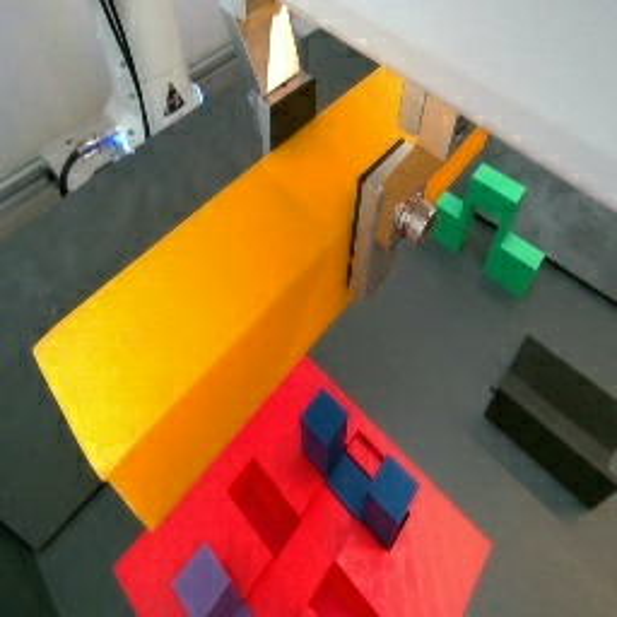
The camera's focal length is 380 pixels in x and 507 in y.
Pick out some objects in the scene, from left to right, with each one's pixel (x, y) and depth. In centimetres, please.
purple block: [203, 586]; 26.2 cm
red square board: [285, 543]; 36.0 cm
blue U-shaped block: [382, 500]; 28.7 cm
green plastic block: [451, 218]; 53.6 cm
green plastic block: [512, 261]; 50.0 cm
black rectangular block: [557, 415]; 42.6 cm

